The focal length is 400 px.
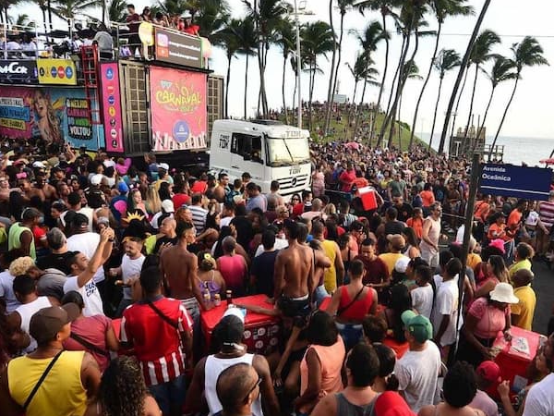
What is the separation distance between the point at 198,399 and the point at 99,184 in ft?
20.2

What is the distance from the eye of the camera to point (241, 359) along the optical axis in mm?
2758

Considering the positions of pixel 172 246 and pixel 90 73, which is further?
pixel 90 73

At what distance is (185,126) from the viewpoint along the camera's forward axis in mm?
15024

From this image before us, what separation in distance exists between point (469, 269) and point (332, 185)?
8.63 m

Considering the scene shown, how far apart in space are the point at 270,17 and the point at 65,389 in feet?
92.7

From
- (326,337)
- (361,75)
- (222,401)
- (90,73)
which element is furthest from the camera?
(361,75)

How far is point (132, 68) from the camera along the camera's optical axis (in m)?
12.7

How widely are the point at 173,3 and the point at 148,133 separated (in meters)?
19.0

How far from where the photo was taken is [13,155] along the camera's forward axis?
467 inches

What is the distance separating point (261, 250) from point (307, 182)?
26.6ft

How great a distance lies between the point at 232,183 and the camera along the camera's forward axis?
1228 centimetres

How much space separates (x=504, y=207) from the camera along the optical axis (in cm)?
1009

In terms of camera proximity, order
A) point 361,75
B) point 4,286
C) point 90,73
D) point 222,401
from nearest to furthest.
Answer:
point 222,401 → point 4,286 → point 90,73 → point 361,75

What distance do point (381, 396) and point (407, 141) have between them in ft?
219

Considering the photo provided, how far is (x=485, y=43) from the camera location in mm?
37198

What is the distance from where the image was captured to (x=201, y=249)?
218 inches

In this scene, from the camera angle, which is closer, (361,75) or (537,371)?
(537,371)

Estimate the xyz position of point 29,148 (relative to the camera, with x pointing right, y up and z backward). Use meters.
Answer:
(-8.78, 2.11, -14.20)

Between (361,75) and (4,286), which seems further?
(361,75)

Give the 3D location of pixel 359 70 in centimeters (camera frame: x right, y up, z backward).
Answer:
(944, 1567, -4610)

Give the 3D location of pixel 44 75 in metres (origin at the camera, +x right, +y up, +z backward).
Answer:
(-8.08, 4.61, -13.95)

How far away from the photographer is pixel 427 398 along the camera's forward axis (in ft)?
10.3
